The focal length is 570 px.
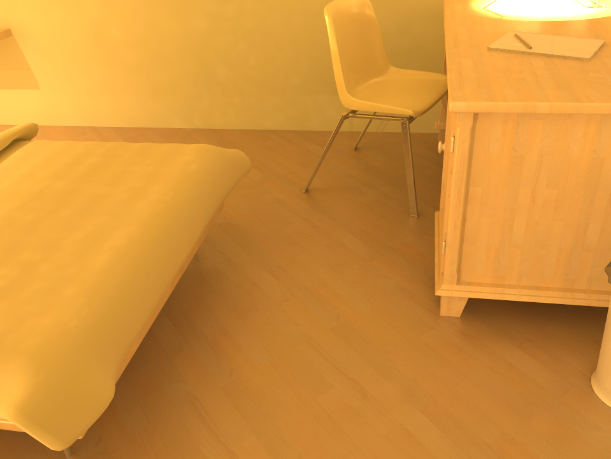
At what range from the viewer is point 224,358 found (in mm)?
1706

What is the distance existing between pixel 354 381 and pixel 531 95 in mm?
895

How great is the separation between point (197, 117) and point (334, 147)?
0.85 metres

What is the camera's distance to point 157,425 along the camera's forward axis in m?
1.51

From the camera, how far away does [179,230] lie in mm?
1640

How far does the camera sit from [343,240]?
2204 mm

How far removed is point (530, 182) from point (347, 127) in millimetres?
1678

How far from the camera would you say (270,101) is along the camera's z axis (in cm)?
310

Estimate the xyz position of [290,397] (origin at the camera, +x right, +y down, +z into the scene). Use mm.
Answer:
(-42, 464, 1564)

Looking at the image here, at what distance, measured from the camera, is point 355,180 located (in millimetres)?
2617

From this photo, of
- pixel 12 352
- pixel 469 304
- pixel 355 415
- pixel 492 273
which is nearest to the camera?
pixel 12 352

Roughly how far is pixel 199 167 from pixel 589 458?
138 centimetres

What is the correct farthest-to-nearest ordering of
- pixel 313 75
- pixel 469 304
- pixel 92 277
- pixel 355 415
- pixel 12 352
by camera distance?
pixel 313 75
pixel 469 304
pixel 355 415
pixel 92 277
pixel 12 352

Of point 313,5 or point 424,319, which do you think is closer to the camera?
point 424,319

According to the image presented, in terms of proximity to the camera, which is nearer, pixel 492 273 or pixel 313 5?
pixel 492 273

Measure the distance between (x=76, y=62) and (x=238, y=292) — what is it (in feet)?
6.55

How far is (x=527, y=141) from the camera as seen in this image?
1.47 m

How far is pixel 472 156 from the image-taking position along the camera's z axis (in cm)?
152

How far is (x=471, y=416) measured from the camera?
147 cm

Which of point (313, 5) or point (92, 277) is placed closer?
point (92, 277)

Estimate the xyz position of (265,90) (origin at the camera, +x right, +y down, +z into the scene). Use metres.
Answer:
(-0.21, -0.75, 3.08)

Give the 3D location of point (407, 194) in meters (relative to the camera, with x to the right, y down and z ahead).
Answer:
(0.45, -0.15, 2.48)

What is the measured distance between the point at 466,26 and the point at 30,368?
1759mm
